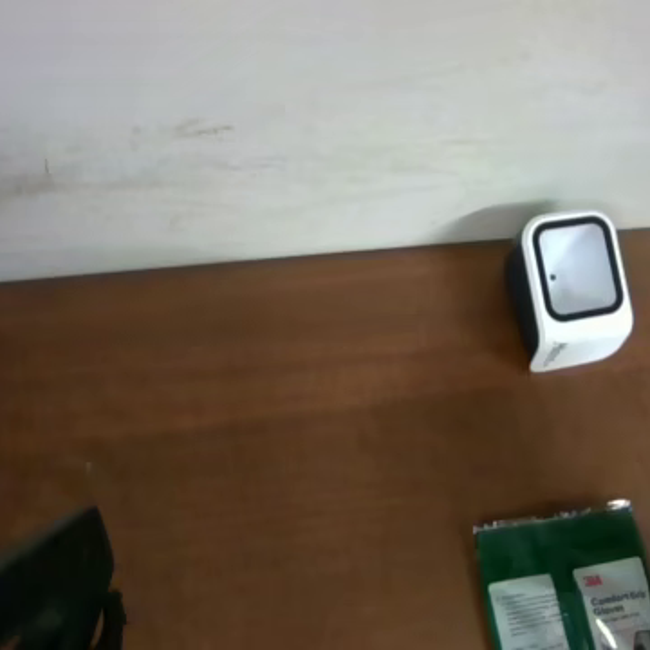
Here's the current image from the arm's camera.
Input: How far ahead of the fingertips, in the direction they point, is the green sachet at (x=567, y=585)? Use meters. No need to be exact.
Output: Around 0.26m.
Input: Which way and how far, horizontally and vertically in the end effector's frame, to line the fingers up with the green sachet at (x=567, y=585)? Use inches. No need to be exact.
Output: Right by 5in / down by 13in.
